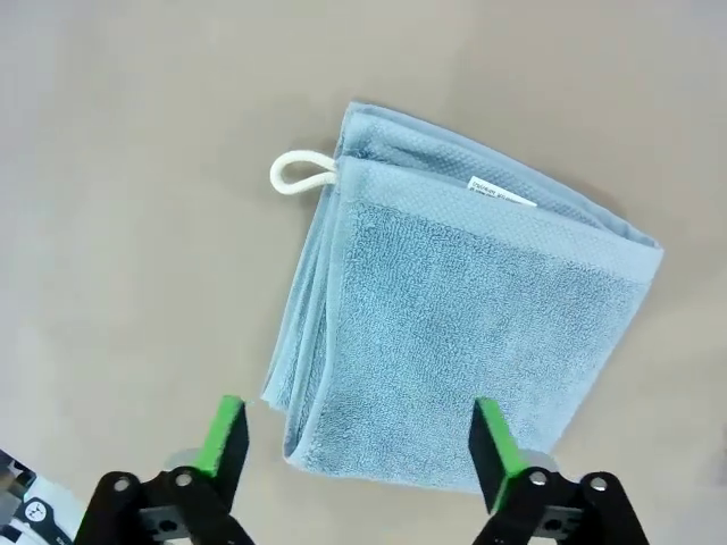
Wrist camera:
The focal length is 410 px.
**Which sits in front relative to the camera, the surface at x=520, y=125 or the surface at x=257, y=370?**
surface at x=520, y=125

**Say the depth of the label @ x=501, y=191. Answer in inches.**
6.8

**Who is nearer to the camera, the surface at x=144, y=346 or the surface at x=350, y=107?**
surface at x=350, y=107

**Distance from camera: which is greater, the surface at x=435, y=411 or the surface at x=443, y=519?**
surface at x=443, y=519

**Guess how far the surface at x=510, y=502 is from the lens. Answer in inches.**
3.1

